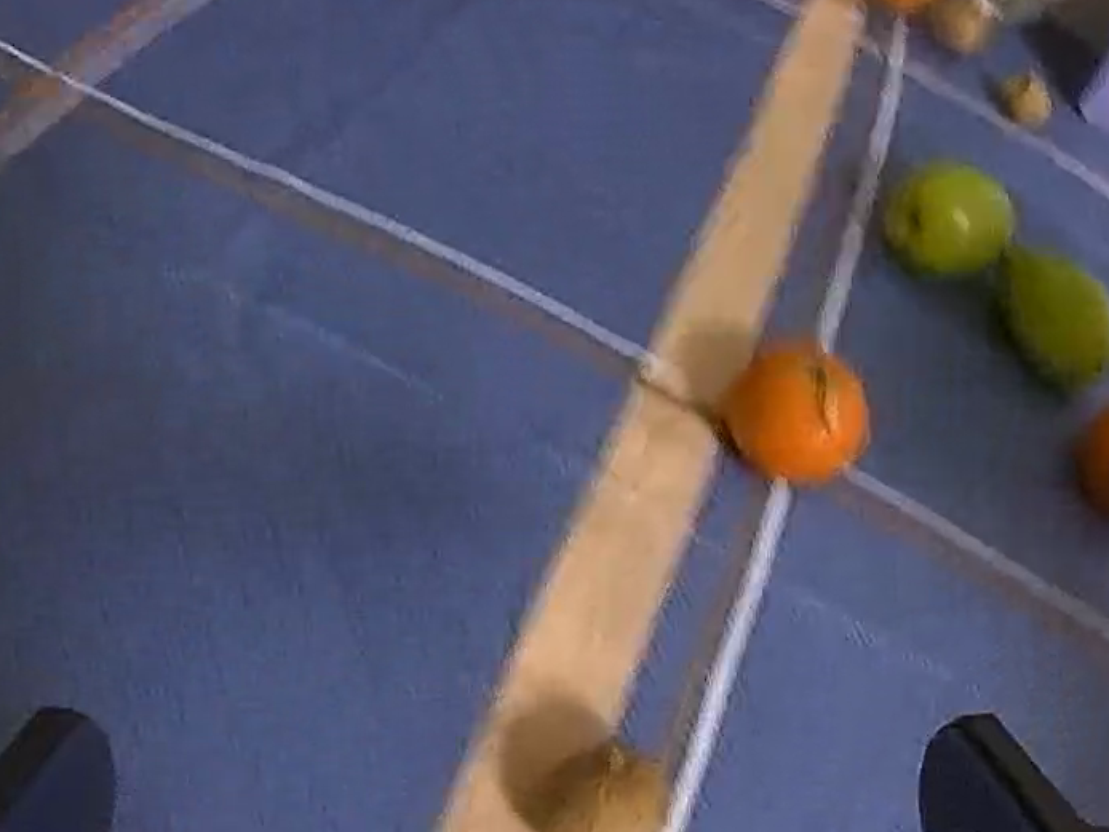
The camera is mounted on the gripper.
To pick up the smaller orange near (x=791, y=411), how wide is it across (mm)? 36 millimetres.
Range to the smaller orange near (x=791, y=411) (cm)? 23.3 centimetres.
